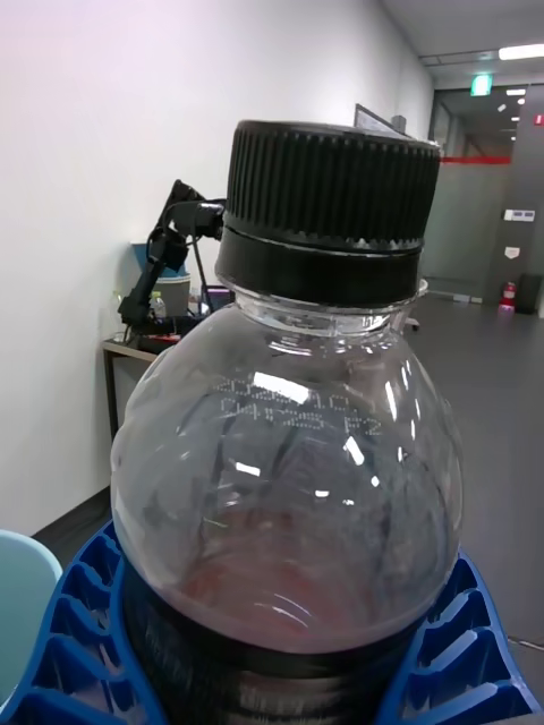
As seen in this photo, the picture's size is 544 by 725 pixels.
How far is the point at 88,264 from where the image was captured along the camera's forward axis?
1609 millimetres

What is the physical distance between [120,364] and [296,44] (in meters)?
2.13

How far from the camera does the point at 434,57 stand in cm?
478.2

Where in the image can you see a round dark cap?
(329,210)

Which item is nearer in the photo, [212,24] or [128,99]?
[128,99]

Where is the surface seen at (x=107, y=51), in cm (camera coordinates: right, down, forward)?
(-54.3, -106.8, 149.2)

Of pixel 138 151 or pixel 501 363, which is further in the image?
pixel 501 363

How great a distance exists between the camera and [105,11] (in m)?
1.46

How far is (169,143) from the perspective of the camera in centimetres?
182.9

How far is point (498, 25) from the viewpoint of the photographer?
4.12 metres

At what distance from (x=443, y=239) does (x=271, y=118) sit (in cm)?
436.7

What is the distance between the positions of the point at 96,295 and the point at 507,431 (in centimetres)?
235.8

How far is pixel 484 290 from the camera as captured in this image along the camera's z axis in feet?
19.47

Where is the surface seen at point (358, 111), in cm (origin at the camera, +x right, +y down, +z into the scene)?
(58.2, -162.3, 281.2)

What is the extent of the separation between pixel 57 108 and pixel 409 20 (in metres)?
3.98

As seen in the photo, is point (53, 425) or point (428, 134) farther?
point (428, 134)

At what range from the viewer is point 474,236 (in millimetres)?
5876

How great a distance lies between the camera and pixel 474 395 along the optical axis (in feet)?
10.17
